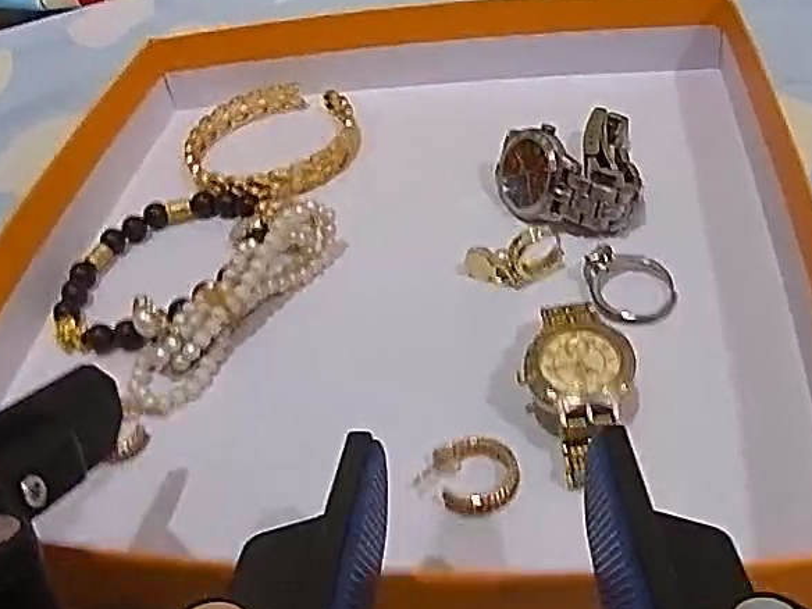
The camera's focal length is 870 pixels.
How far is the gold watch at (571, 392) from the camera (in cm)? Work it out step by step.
Physical span ~ 2.3 cm
Opposite edges: (532, 412), (634, 361)
Span in the image = sqrt((634 - 532)**2 + (412 - 361)**2) = 114 px
Distance from the camera = focal length * physical span / span in the image = 870 * 2.3 / 114 = 17.6 cm
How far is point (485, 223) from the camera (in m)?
0.240
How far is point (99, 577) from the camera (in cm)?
13.8
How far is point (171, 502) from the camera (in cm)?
17.7
